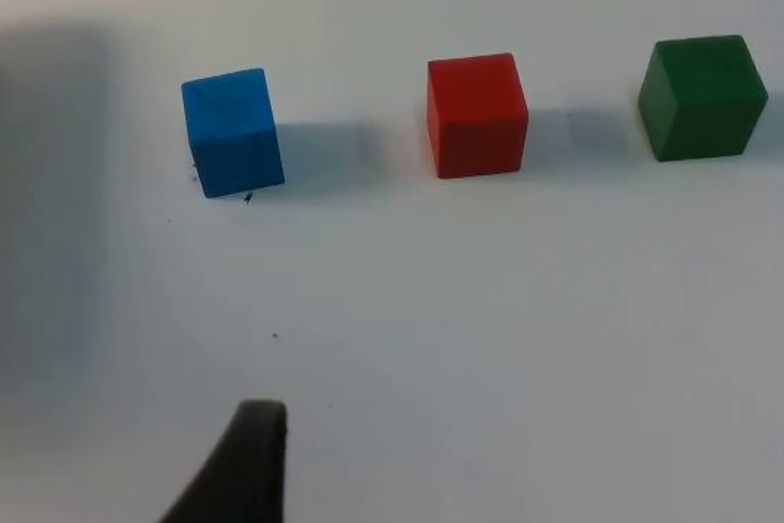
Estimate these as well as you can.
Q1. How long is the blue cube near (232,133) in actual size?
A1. close to 0.069 m

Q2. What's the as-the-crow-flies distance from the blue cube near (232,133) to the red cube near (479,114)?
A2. I get 0.134 m.

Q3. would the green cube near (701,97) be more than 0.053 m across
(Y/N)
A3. Y

